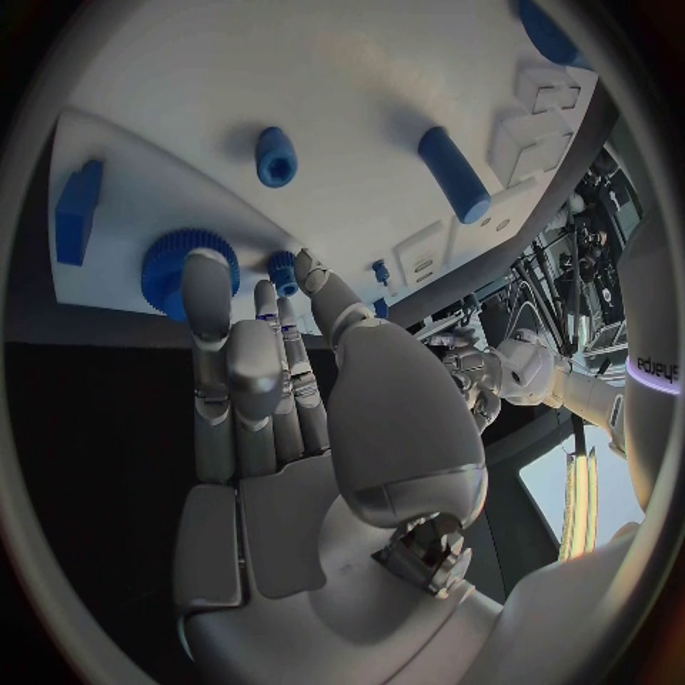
The Euclidean distance from the blue knurled wheel at column 169, row 267 to the small blue peg at column 281, row 267 measures 68 mm.
In this image, the small blue peg at column 281, row 267 is behind the blue knurled wheel at column 169, row 267 by roughly 46 mm.
Taking depth into account, pixel column 367, row 269 and pixel column 179, row 236 are 162 mm apart.
From the look of it, pixel column 263, row 227 is 98 mm from the camera.
The range from the camera to pixel column 216, row 193 is 67 mm.
From the viewpoint, pixel column 348, row 247 is farther than pixel column 413, row 160 by approximately 65 mm.
Looking at pixel column 481, row 161 and pixel column 179, row 236, the one further back is pixel column 481, row 161.
In the real scene, pixel column 263, row 227 and pixel column 413, row 160 are separated by 87 mm, point to point.
